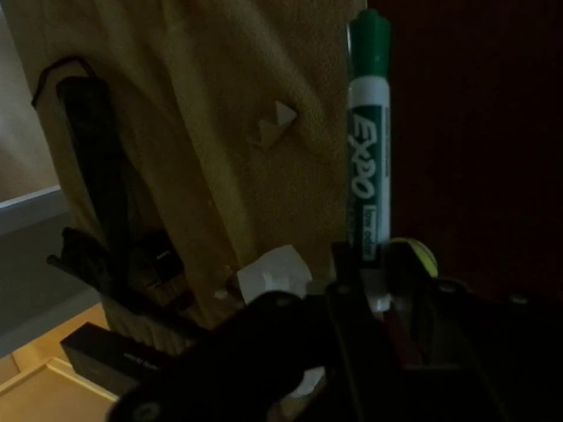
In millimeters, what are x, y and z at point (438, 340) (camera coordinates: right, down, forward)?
(41, 34, 110)

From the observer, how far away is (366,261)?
0.166m

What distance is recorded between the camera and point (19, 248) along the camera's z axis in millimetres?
1734

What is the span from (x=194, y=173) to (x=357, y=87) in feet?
1.325

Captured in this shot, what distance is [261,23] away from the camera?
0.429m

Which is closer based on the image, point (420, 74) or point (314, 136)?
point (420, 74)

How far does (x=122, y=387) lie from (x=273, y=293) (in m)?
0.752

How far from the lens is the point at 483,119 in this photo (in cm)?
35.3

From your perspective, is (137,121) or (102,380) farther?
(102,380)

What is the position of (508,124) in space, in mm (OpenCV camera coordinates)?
(184, -70, 343)

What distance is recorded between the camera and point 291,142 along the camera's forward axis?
1.494 feet

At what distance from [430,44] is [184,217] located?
1.233 feet

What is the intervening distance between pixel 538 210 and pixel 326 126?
0.202 m

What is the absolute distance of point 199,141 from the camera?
19.98 inches

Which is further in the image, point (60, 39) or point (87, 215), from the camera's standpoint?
point (87, 215)

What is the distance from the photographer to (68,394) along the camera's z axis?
298.4cm

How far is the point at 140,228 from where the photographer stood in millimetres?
663

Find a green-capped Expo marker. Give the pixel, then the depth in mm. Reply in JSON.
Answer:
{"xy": [369, 158], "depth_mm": 166}

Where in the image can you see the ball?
(427,255)
